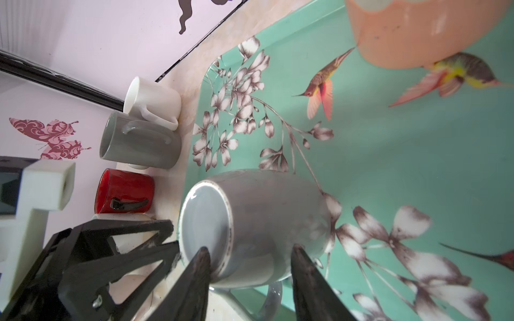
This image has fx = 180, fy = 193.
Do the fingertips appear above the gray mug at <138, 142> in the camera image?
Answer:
No.
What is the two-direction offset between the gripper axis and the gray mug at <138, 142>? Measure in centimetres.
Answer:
It's 19.1 cm left and 3.1 cm down in the gripper's frame.
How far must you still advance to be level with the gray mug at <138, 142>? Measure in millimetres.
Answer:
216 mm from the fingertips.
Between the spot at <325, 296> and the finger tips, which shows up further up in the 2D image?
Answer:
In the 2D image, the finger tips appear further up.
